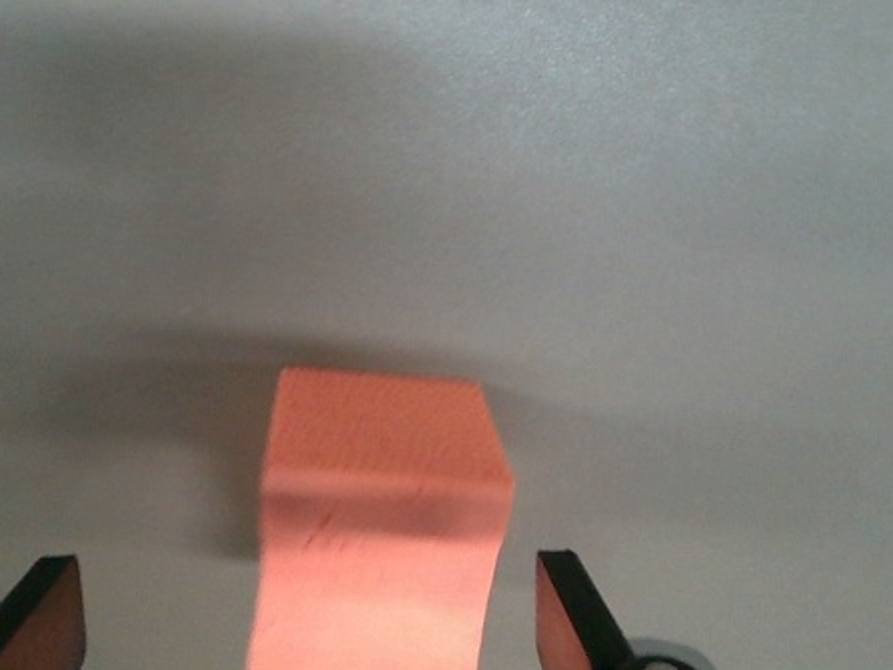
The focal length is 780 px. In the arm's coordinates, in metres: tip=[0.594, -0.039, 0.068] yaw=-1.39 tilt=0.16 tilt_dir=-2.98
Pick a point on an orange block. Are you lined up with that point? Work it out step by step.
Orange block: pixel (386, 483)
Where the gripper would land: (315, 535)
Error right in the picture ≈ 0.017 m
Error up in the picture ≈ 0.013 m
Picture right, in the arm's axes = (cos(yaw), sin(yaw)) = (cos(-1.39), sin(-1.39)) = (0.180, -0.984)
Picture up, in the arm's axes = (-sin(yaw), cos(yaw)) = (0.984, 0.180)
Move = error right × picture right + error up × picture up = 0.017 × (0.180, -0.984) + 0.013 × (0.984, 0.180) = (0.016, -0.014) m
Goal = tip + move = (0.594, -0.039) + (0.016, -0.014) = (0.610, -0.053) m
Length of the move = √(0.016² + (-0.014)²) = 0.021 m
Lined up (within 0.02 m)? 0.021 ≥ 0.02, so no
